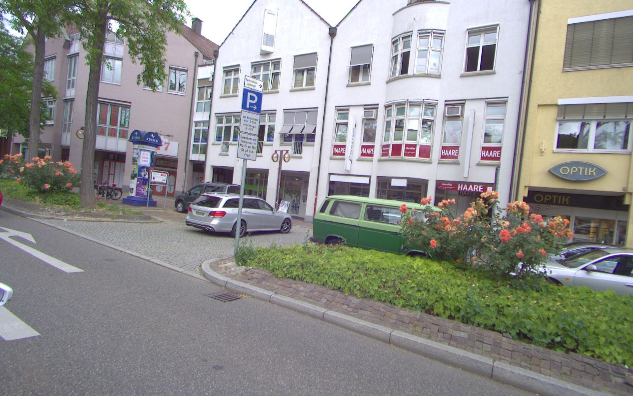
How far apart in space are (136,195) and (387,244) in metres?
15.5

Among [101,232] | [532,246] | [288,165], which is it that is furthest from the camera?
[288,165]

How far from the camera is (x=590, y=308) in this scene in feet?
13.9

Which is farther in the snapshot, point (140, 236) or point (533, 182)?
point (533, 182)

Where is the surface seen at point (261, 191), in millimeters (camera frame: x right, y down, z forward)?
(-4452, -1180, 25648)

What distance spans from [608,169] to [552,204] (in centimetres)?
317

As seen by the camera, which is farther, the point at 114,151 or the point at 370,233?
the point at 114,151

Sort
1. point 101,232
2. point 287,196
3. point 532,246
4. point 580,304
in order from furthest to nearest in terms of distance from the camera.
point 287,196 > point 101,232 > point 532,246 > point 580,304

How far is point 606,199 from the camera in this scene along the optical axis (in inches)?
583

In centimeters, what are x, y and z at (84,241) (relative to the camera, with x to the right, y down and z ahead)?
(-560, 78, 781)

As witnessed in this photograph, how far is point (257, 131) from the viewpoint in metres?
6.60

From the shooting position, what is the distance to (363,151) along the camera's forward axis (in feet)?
61.3

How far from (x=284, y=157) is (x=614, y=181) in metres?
14.9

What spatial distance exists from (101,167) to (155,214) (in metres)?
18.8

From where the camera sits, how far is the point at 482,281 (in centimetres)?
514

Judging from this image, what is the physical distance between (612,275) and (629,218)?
9.67 metres

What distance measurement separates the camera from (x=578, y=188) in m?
13.6

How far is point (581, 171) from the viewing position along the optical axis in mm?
13415

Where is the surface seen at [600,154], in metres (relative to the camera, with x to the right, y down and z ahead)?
(11.54, -2.05, 13.30)

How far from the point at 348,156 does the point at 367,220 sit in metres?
9.72

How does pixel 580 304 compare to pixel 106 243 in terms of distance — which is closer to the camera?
pixel 580 304

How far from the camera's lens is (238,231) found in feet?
38.4

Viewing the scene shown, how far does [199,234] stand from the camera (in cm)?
1138
